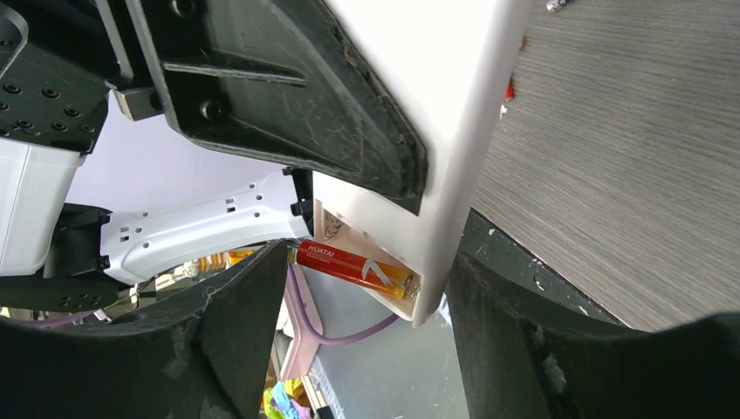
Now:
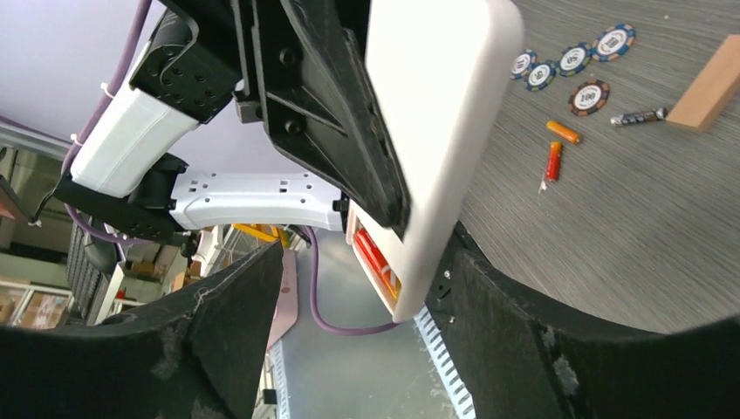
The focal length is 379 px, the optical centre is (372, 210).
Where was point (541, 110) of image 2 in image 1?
hidden
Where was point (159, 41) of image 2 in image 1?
out of view
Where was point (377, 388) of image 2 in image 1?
[415, 377]
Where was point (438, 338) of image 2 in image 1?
hidden
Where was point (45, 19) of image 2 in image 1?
out of view
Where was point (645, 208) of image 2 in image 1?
[617, 91]
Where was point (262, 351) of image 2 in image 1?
on the gripper
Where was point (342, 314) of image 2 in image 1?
[360, 313]
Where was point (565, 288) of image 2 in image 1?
[561, 212]
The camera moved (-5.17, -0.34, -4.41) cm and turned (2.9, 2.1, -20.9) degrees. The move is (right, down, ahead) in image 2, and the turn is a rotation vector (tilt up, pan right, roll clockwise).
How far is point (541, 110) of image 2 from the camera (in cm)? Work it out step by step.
Match in image 1: hidden, so can't triangulate
Depth ≈ 43.4 cm
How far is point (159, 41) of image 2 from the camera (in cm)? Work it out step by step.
Match in image 1: out of view, so can't triangulate
Depth ≈ 24.1 cm
